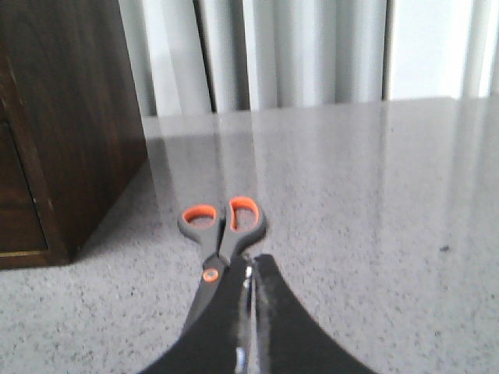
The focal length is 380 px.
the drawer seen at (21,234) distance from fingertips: 10 inches.
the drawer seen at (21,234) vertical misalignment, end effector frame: Down 3 inches.
